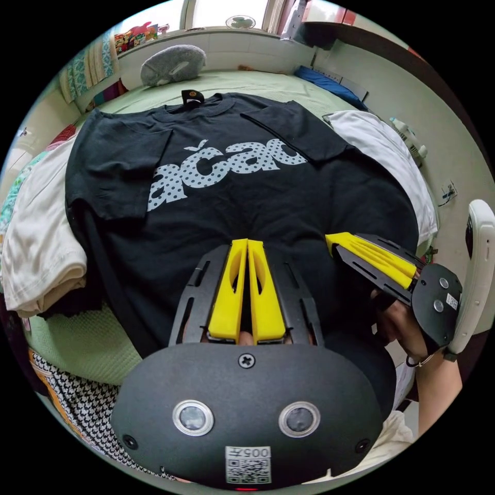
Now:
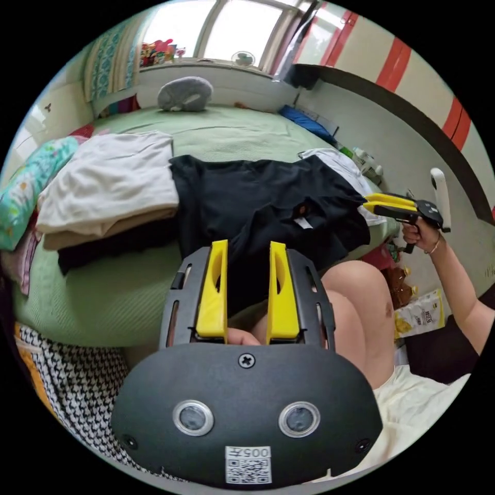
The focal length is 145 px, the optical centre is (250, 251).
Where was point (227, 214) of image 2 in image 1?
[174, 256]
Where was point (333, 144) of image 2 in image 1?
[363, 110]
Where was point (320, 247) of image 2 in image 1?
[351, 306]
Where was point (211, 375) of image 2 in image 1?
on the gripper
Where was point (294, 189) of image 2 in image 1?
[317, 178]
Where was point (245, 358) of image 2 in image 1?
on the gripper
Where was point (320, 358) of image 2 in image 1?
on the gripper
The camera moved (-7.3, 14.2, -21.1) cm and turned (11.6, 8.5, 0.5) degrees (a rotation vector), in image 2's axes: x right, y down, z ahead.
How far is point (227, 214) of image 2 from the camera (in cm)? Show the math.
Match in image 1: (174, 256)
Lens distortion: too large to triangulate
Estimated depth: about 37.5 cm
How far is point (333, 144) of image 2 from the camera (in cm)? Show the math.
Match in image 1: (363, 110)
Lens distortion: too large to triangulate
Estimated depth: about 129.9 cm
